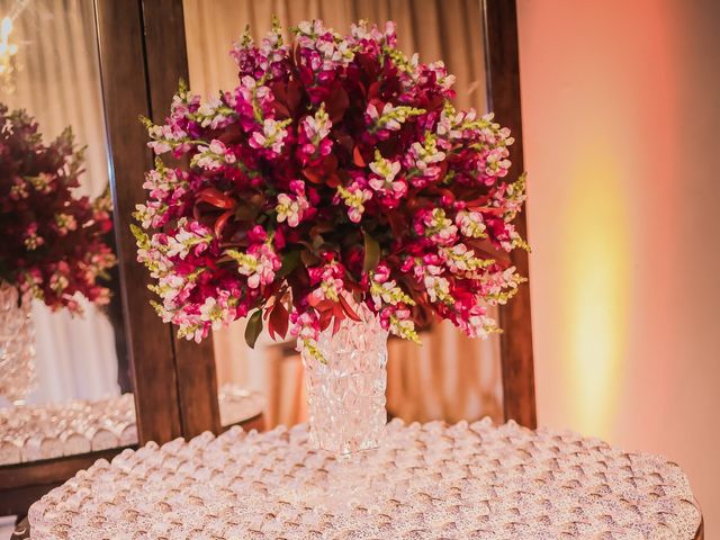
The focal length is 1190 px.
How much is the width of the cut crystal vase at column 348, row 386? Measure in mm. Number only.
139
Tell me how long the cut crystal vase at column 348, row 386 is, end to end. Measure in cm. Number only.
26.1
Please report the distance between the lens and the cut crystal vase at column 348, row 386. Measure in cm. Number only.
208.3
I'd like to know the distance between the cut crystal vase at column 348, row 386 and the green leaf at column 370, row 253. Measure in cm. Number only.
30.4
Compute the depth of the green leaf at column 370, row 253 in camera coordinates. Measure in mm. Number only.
1886
